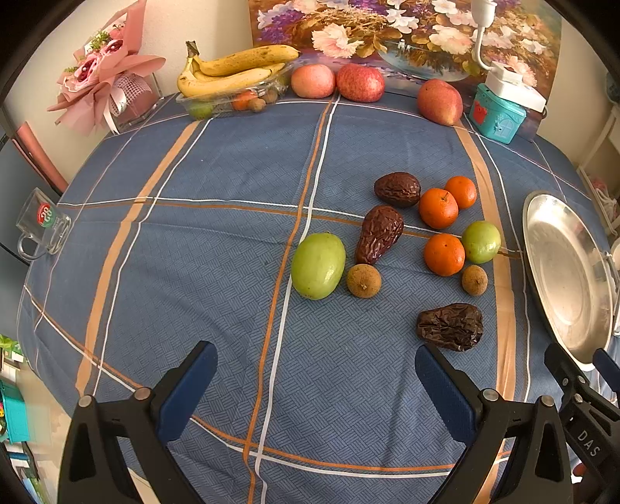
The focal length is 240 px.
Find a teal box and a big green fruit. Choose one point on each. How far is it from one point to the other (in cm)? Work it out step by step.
Teal box: at (487, 111), depth ≈ 23.4 cm
Big green fruit: at (317, 266), depth ≈ 15.8 cm
Offset in the image plane ≈ 37.1 cm
Depth offset = 23.4 - 15.8 = 7.6 cm
Straight-line distance = √(offset in the image plane² + depth offset²) = √(37.1² + 7.6²) = 37.9 cm
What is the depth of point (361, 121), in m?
0.268
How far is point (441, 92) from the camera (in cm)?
22.8
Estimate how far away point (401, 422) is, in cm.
14.0
